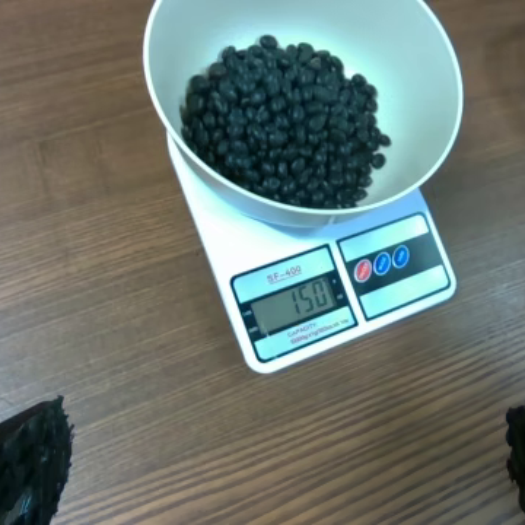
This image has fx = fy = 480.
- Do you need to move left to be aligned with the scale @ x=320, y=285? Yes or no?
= No.
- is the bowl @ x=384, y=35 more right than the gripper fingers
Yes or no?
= Yes.
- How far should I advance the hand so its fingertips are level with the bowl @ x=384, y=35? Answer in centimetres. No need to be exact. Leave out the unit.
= 26
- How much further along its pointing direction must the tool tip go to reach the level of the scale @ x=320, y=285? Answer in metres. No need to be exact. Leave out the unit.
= 0.19
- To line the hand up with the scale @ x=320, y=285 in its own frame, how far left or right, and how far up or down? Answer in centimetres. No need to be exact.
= right: 1, then down: 7
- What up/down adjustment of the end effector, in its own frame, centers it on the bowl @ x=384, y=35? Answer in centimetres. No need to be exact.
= up: 7
